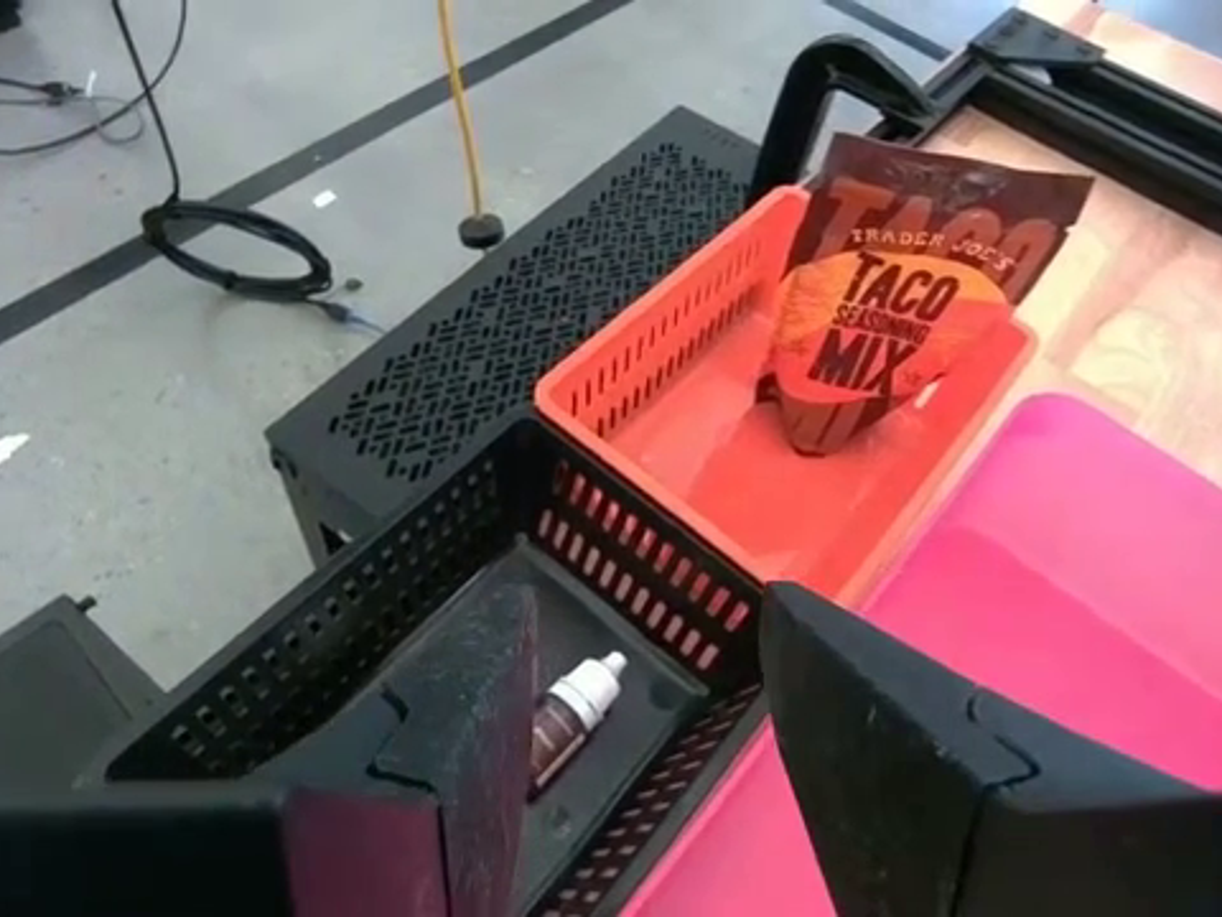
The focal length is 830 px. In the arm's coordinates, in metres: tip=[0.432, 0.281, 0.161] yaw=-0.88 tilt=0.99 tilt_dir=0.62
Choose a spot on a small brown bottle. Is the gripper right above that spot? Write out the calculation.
Small brown bottle: pixel (566, 719)
Going straight down, the gripper lands at: (547, 858)
Offset right in the image ≈ 0.003 m
Offset up in the image ≈ 0.034 m
Image right, in the arm's axes = (cos(yaw), sin(yaw)) = (cos(-0.88), sin(-0.88)) = (0.637, -0.771)
Image up, in the arm's axes = (-sin(yaw), cos(yaw)) = (0.771, 0.637)
Move = offset right * image right + offset up * image up = 0.003 * (0.637, -0.771) + 0.034 * (0.771, 0.637) = (0.028, 0.019) m
Target = tip + move = (0.432, 0.281) + (0.028, 0.019) = (0.460, 0.300) m
Distance to move = sqrt(0.028^2 + 0.019^2) = 0.034 m
Lined up (within 0.02 m)? 0.034 >= 0.02, so no
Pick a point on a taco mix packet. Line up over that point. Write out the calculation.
Taco mix packet: pixel (892, 319)
Going straight down, the gripper lands at: (547, 858)
Offset right in the image ≈ 0.107 m
Offset up in the image ≈ 0.153 m
Image right, in the arm's axes = (cos(yaw), sin(yaw)) = (cos(-0.88), sin(-0.88)) = (0.637, -0.771)
Image up, in the arm's axes = (-sin(yaw), cos(yaw)) = (0.771, 0.637)
Move = offset right * image right + offset up * image up = 0.107 * (0.637, -0.771) + 0.153 * (0.771, 0.637) = (0.186, 0.015) m
Target = tip + move = (0.432, 0.281) + (0.186, 0.015) = (0.618, 0.296) m
Distance to move = sqrt(0.186^2 + 0.015^2) = 0.187 m
Lined up already (within 0.02 m)? 0.187 >= 0.02, so no
